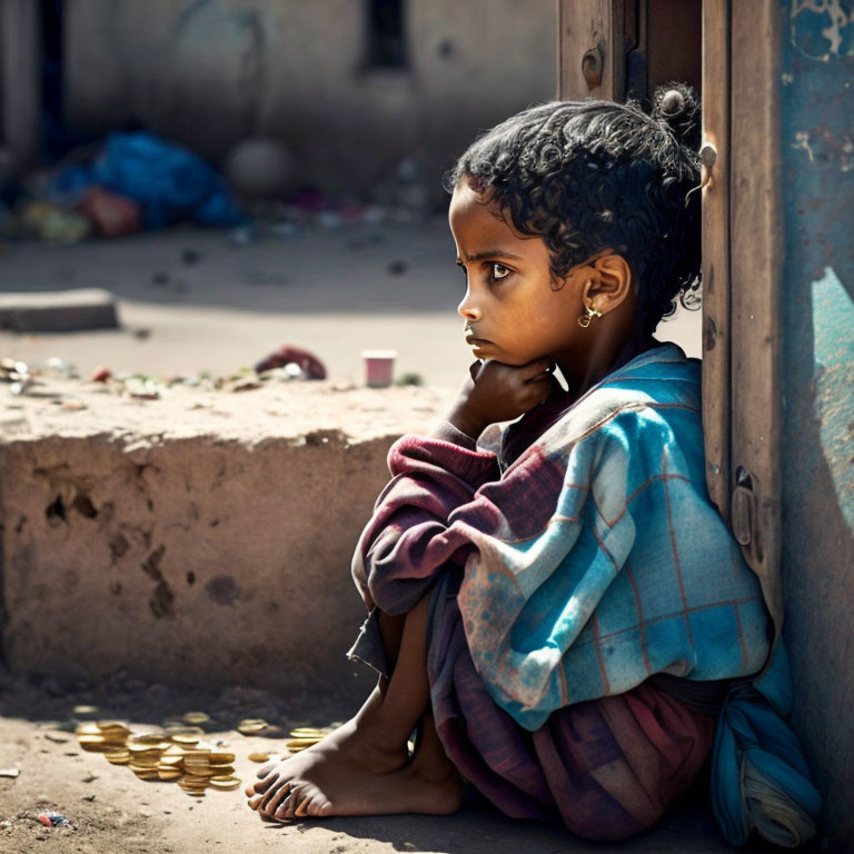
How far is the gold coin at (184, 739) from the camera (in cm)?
337.9
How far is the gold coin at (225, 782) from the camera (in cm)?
308.0
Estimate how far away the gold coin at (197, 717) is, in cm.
363.1
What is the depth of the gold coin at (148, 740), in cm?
340.2
